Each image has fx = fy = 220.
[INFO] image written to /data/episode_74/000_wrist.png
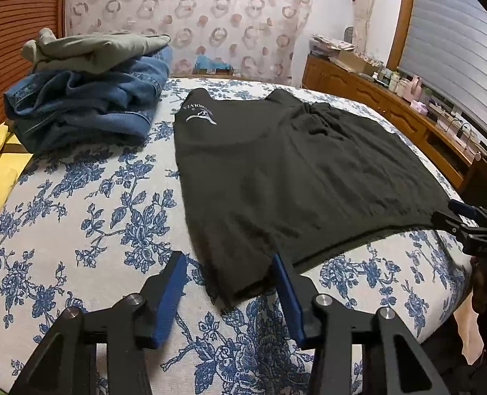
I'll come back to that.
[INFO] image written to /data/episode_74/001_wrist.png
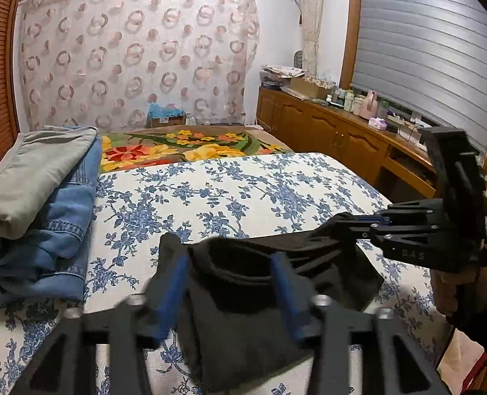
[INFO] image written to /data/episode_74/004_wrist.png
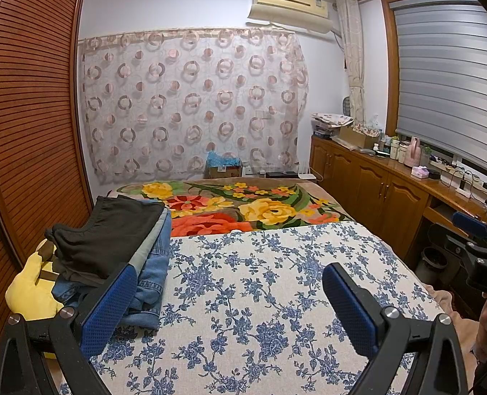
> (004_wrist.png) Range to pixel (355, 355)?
Pixel (355, 355) sits about 0.239 metres away.
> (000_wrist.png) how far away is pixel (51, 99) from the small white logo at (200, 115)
Somewhere around 0.163 metres.
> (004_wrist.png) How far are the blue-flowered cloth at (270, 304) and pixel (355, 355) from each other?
I'd say 0.170 metres.
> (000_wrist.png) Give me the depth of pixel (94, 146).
It's about 0.189 metres away.
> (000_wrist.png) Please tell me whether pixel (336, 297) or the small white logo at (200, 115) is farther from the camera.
Probably the small white logo at (200, 115).
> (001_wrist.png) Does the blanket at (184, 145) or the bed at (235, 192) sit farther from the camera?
The blanket is the more distant one.
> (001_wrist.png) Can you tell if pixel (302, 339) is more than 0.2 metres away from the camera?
no
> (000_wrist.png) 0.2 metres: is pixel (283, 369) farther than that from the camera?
no
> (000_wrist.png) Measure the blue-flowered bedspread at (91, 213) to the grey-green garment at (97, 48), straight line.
Close to 0.142 metres.
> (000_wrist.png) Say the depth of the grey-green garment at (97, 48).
The grey-green garment at (97, 48) sits about 0.127 metres away.
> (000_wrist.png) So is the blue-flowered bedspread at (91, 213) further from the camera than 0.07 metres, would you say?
yes
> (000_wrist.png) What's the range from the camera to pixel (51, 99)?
0.135 metres.
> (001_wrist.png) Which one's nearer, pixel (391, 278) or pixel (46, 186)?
Should be pixel (46, 186).
